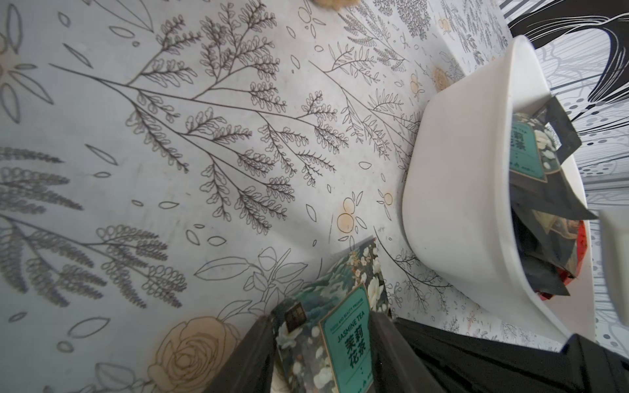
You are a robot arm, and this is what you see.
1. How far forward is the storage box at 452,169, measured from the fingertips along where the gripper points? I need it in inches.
2.2
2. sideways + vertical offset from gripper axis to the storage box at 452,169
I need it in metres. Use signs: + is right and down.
[+0.076, -0.045]
